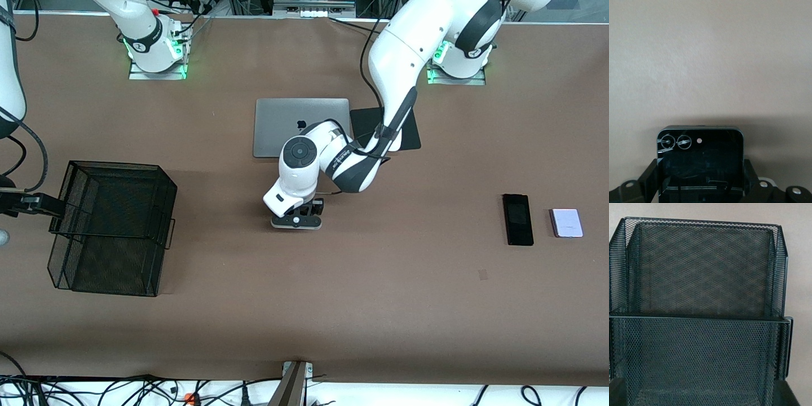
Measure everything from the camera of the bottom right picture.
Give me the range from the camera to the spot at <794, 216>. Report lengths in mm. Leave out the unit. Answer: 443
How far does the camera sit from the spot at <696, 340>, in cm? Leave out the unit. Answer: 46.5
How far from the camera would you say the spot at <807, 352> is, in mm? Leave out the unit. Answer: 491
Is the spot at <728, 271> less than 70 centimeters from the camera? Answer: yes
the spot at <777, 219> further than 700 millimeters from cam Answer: no
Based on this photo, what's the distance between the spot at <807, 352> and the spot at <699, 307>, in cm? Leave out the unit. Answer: 22.9
